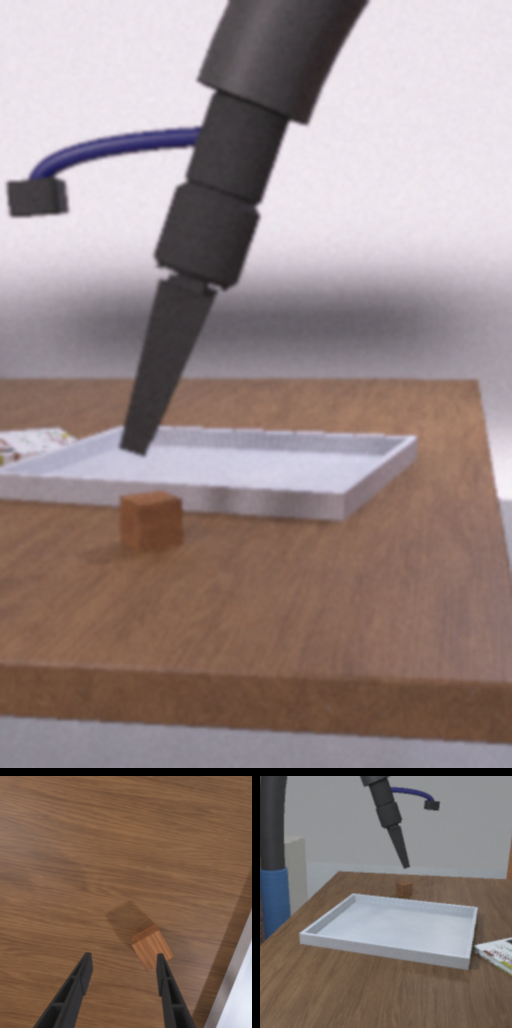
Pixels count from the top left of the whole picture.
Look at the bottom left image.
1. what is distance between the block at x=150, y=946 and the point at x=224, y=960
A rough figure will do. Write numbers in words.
One hundred three millimetres
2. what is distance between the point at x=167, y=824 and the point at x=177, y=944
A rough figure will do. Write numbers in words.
One hundred forty-two millimetres
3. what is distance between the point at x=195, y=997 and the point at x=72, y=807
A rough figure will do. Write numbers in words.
Two hundred sixty-nine millimetres
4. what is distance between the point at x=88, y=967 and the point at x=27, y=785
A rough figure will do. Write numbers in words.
Two hundred ten millimetres
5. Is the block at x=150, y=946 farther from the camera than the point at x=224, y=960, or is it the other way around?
The point at x=224, y=960
